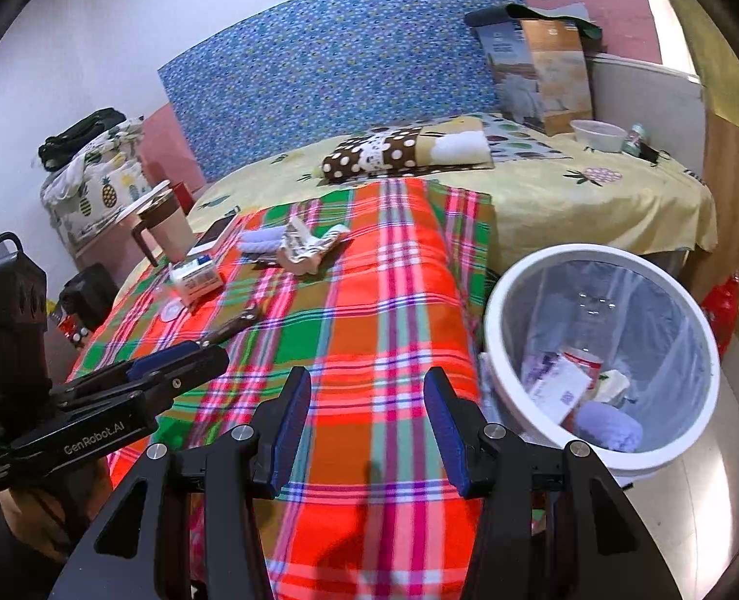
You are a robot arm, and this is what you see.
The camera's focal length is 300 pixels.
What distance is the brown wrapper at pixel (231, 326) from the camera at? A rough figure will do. 29 centimeters
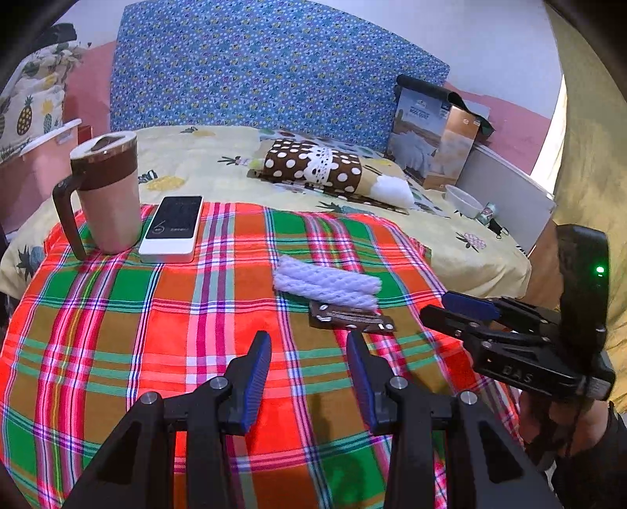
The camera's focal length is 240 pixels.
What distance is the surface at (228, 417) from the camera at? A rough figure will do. 7 centimeters
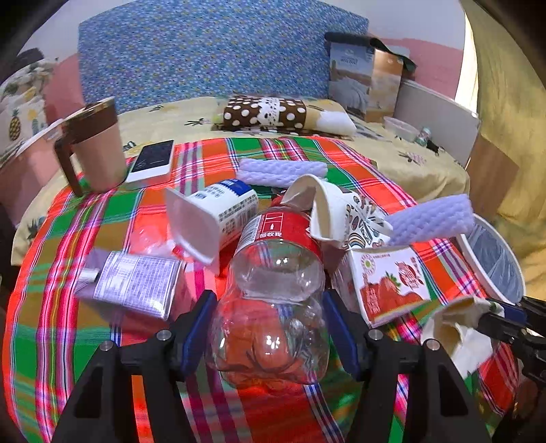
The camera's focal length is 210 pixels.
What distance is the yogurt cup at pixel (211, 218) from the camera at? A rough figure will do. 13 centimeters
